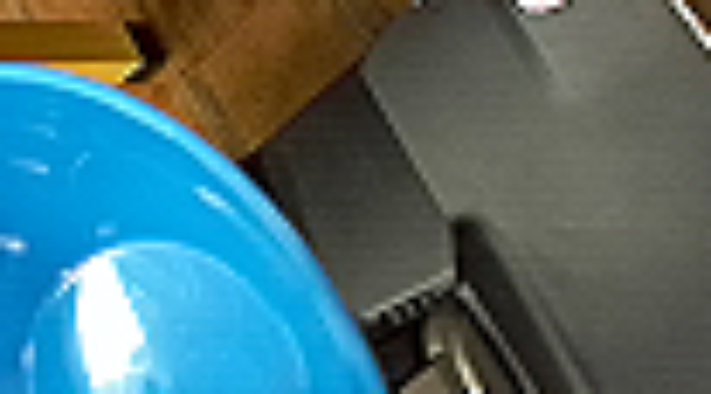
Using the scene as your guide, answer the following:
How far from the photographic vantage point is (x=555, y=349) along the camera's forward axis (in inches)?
19.87

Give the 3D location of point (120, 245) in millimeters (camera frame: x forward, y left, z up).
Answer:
(159, 62, -13)

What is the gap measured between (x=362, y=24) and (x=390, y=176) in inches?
13.62

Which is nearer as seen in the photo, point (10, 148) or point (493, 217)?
point (10, 148)

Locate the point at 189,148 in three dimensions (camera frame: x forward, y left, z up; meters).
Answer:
(0.111, 0.030, 0.009)

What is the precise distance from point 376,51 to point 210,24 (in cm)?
51.3

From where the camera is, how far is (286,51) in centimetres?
95.2

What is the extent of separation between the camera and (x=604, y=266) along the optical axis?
19.54 inches

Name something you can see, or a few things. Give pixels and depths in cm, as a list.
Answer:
- blue bowl (51, 335): 17.0 cm

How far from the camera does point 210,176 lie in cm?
11.6

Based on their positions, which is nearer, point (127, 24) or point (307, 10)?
point (307, 10)

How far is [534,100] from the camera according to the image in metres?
0.515

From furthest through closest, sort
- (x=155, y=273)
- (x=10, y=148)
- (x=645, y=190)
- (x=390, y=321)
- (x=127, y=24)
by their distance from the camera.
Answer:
1. (x=127, y=24)
2. (x=390, y=321)
3. (x=645, y=190)
4. (x=155, y=273)
5. (x=10, y=148)

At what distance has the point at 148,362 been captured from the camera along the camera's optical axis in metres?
0.161

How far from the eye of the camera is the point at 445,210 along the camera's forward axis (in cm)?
56.0

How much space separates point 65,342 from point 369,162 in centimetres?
48.5

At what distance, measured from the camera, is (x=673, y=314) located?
0.475 meters

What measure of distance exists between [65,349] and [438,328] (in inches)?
14.37
